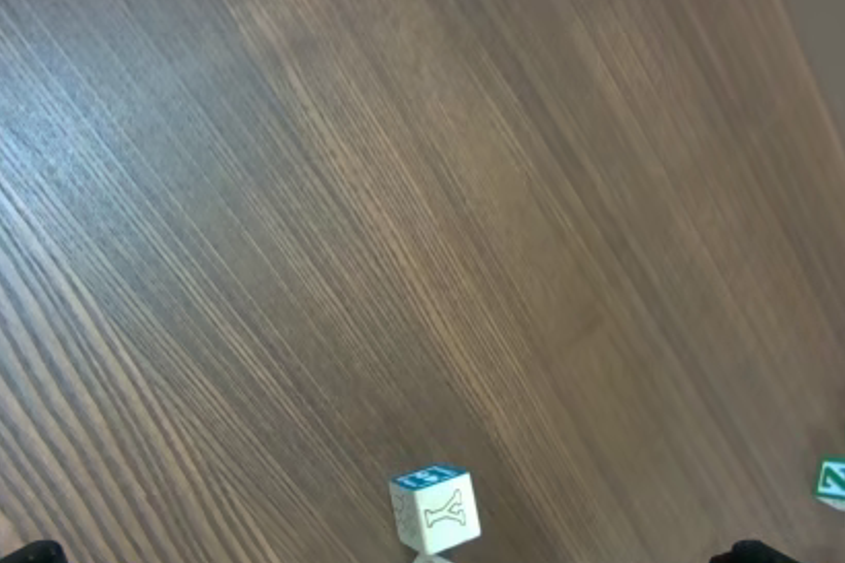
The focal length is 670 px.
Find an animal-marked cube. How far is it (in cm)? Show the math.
Location: (433, 504)
Opposite edges: (426, 466), (442, 549)
Apparent span = sqrt((442 - 426)**2 + (549 - 466)**2) = 85 px
True span ~ 3.9 cm
Distance = focal length * true span / apparent span = 670 * 3.9 / 85 = 30.7 cm
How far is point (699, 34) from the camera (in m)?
0.435
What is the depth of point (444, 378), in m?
0.338
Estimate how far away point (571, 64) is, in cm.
38.5
